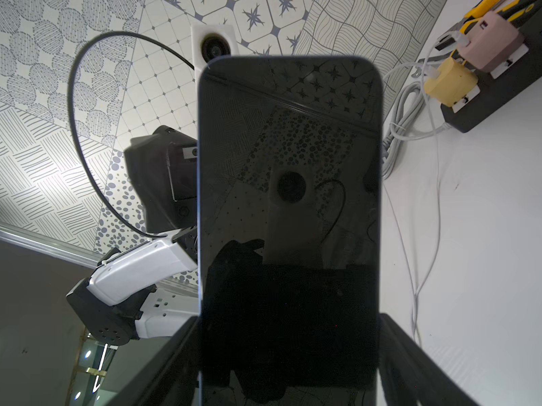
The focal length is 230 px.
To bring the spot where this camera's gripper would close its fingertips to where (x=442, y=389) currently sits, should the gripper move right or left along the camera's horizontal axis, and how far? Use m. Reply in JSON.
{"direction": "right", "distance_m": 0.039}

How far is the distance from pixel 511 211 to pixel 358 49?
0.517 m

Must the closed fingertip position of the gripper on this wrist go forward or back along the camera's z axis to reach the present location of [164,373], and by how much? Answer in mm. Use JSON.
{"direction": "back", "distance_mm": 26}

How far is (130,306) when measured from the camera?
384 millimetres

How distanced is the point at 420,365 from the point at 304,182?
6.5 cm

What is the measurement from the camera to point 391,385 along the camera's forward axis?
7.9 centimetres

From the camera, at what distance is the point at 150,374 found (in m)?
0.067

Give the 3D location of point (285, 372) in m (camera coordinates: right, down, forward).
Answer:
(0.006, 0.061, 0.088)

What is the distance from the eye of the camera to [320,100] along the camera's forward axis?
3.20 inches

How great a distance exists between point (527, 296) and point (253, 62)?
27.8 centimetres

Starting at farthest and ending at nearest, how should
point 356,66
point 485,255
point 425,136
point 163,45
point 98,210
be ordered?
point 98,210 → point 163,45 → point 425,136 → point 485,255 → point 356,66

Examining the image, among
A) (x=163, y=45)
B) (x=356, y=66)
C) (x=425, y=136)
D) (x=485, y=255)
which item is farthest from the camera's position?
(x=163, y=45)

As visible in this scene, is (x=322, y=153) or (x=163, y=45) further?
(x=163, y=45)

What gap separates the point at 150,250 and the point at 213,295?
1.002 ft

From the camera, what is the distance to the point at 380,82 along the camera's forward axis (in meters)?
0.078

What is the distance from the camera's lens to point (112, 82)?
58.0 centimetres

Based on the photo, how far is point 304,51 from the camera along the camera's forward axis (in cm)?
56.7

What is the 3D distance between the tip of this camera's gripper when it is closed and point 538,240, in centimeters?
25.0

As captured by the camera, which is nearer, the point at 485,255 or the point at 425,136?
the point at 485,255

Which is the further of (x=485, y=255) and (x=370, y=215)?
(x=485, y=255)

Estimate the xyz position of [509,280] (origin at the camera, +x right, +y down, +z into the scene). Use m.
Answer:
(0.223, 0.068, 0.198)

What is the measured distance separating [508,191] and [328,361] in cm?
27.8

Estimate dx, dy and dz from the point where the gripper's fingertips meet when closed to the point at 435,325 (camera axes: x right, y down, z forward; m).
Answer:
(0.184, 0.084, 0.157)

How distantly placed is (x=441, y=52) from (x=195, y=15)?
532 millimetres

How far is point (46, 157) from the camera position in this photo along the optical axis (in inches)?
25.42

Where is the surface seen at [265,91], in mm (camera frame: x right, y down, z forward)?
(-2, -38, 83)

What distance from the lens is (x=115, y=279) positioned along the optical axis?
14.13 inches
